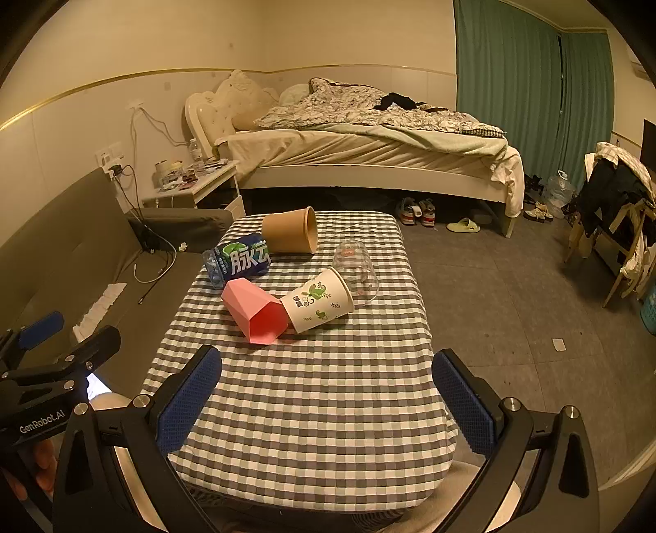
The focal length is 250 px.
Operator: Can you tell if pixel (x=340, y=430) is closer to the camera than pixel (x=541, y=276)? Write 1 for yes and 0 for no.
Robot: 1
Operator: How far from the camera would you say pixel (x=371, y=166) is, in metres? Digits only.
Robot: 1.312
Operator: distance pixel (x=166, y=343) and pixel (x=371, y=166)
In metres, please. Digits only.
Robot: 1.317
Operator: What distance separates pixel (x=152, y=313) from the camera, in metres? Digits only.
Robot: 0.643
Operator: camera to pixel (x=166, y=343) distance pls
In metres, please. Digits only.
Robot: 0.323
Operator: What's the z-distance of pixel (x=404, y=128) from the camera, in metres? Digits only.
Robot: 1.181
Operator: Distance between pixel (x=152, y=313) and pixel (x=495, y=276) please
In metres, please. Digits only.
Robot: 1.530
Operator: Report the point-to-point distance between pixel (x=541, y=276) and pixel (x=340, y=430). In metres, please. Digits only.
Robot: 1.539
